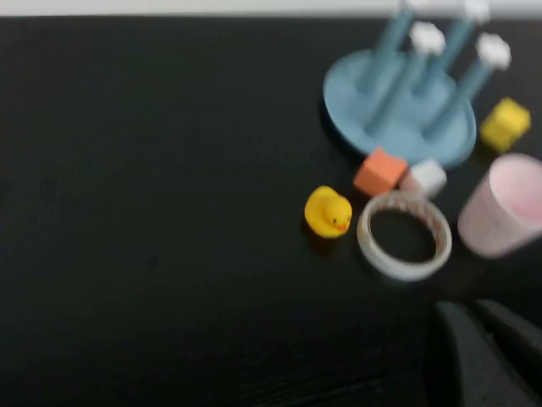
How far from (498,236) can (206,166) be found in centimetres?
28.9

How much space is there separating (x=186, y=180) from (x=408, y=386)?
0.914 feet

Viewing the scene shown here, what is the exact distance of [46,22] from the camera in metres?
0.602

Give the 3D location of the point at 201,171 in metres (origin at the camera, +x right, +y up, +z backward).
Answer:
(-0.073, 0.038, -0.523)

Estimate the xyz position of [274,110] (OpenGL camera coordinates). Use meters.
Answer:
(0.002, 0.113, -0.592)

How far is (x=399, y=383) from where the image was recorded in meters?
0.434

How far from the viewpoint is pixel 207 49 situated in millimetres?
631

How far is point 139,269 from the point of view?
44.9 cm

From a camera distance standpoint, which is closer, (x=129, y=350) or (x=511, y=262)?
(x=129, y=350)

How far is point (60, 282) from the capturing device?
0.429 metres

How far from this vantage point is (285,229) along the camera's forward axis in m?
0.501

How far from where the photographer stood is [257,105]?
1.945ft

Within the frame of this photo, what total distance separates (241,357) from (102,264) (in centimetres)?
14.3

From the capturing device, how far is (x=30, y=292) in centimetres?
42.0

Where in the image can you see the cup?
(501,208)

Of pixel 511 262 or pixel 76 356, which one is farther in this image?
pixel 511 262

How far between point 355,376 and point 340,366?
0.014 m
